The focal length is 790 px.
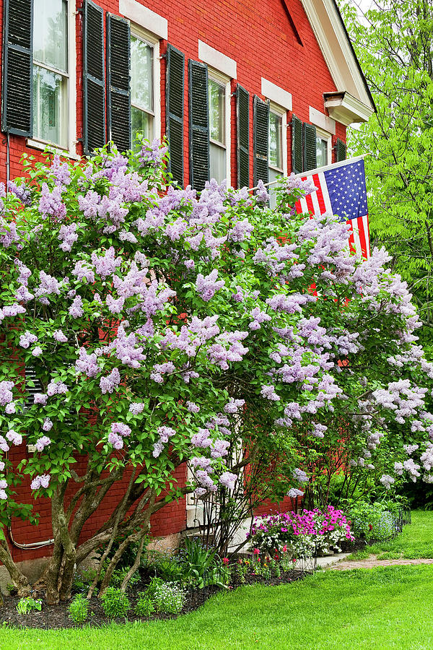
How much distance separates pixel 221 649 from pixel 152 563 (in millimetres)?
2990

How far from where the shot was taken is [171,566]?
936 centimetres

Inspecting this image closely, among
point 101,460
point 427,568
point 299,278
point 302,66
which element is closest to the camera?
point 101,460

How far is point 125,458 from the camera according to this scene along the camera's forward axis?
853cm

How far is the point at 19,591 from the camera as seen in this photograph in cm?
791

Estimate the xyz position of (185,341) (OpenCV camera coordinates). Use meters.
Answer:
(-0.26, 0.14, 6.59)

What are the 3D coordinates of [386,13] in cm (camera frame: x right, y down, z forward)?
(491, -900, 2297)

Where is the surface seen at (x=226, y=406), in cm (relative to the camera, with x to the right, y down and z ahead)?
(10, 76, 748)

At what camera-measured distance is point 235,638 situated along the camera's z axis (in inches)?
283

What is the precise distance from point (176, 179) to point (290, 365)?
4737mm

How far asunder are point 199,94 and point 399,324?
521cm

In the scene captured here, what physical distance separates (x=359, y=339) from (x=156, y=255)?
9.79ft

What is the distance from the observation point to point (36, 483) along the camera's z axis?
6.94 meters

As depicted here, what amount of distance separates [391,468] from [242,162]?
5.60 m

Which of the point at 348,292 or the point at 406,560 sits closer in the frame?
the point at 348,292

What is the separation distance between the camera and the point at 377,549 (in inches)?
514

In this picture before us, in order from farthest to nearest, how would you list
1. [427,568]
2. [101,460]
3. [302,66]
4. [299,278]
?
[302,66]
[427,568]
[299,278]
[101,460]

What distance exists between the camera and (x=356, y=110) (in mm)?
17547

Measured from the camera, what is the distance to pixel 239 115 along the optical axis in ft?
44.0

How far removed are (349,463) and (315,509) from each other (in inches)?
51.0

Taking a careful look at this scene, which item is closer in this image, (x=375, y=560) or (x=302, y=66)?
(x=375, y=560)

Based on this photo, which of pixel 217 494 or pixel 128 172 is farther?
pixel 217 494

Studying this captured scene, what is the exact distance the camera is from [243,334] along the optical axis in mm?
6930
